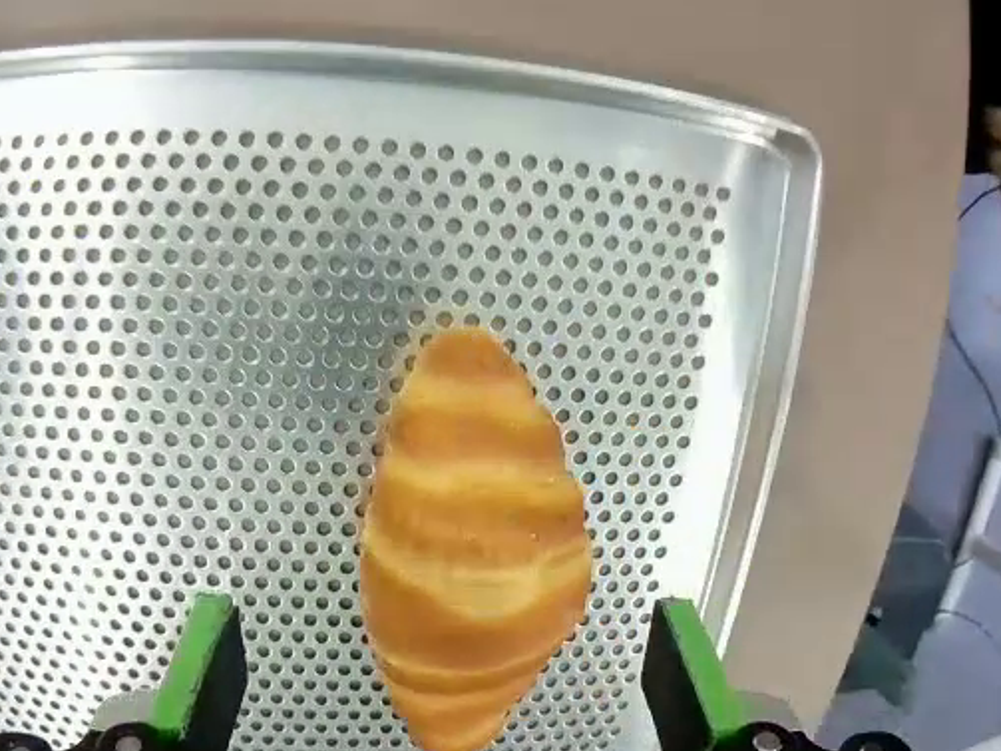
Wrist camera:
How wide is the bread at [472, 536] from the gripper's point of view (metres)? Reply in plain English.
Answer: I'd estimate 0.064 m.
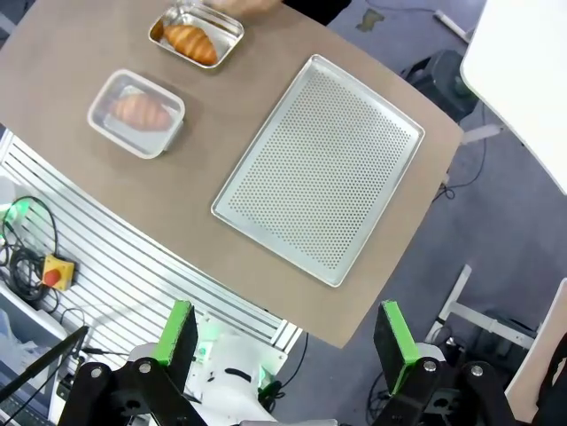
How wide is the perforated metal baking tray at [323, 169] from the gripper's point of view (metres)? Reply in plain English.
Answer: I'd estimate 0.309 m.
